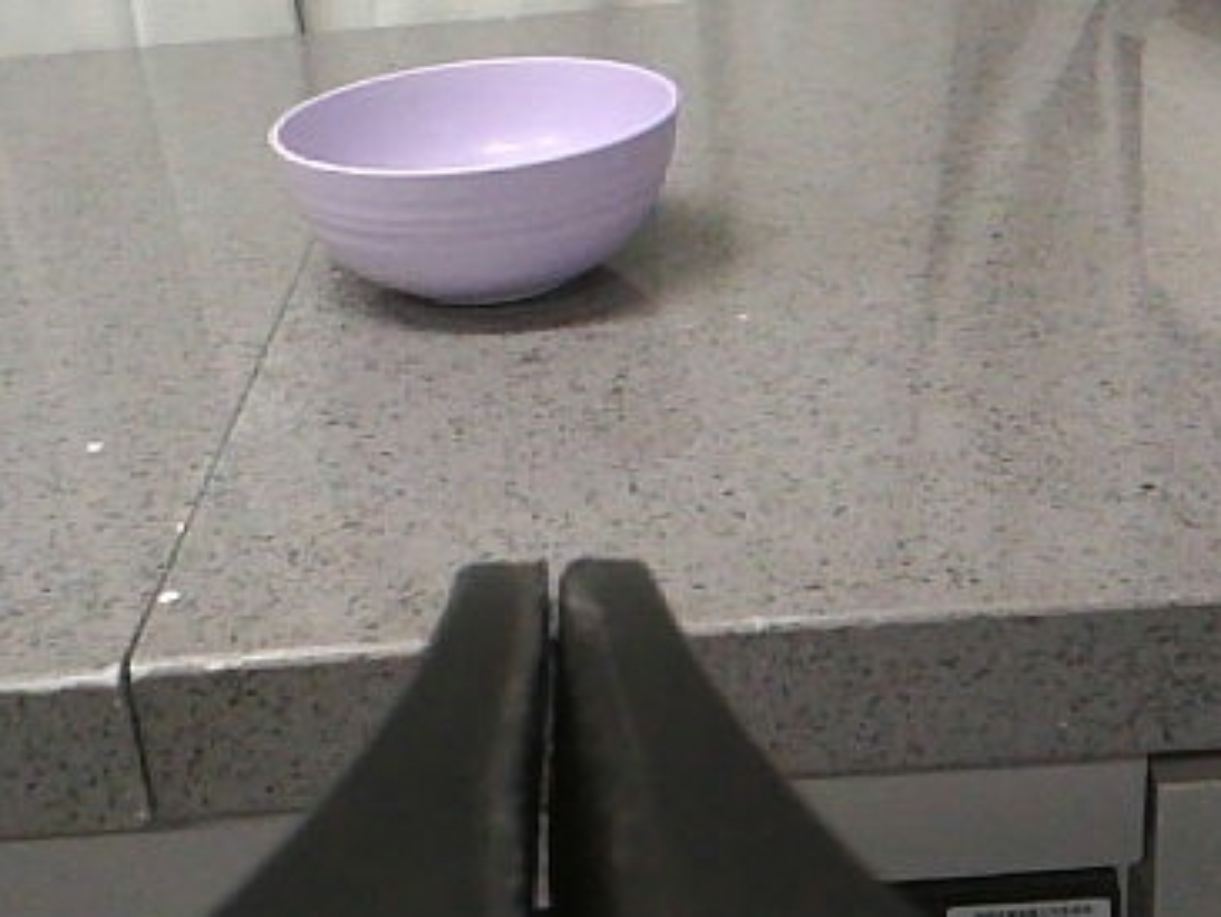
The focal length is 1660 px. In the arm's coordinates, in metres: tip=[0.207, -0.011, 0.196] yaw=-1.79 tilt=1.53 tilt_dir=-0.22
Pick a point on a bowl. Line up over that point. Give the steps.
Bowl: at (480, 179)
Where the gripper would land: below the image
Gap right in the image ≈ -0.020 m
Gap up in the image ≈ 0.351 m
Image right, in the arm's axes = (cos(yaw), sin(yaw)) = (cos(-1.79), sin(-1.79)) = (-0.217, -0.976)
Image up, in the arm's axes = (-sin(yaw), cos(yaw)) = (0.976, -0.217)
Move = gap right · image right + gap up · image up = -0.020 · (-0.217, -0.976) + 0.351 · (0.976, -0.217) = (0.347, -0.057) m
Target = tip + move = (0.207, -0.011) + (0.347, -0.057) = (0.554, -0.068) m
Length of the move = √(0.347² + (-0.057)²) = 0.352 m
Already lined up (within 0.02 m)? 0.352 ≥ 0.02, so no
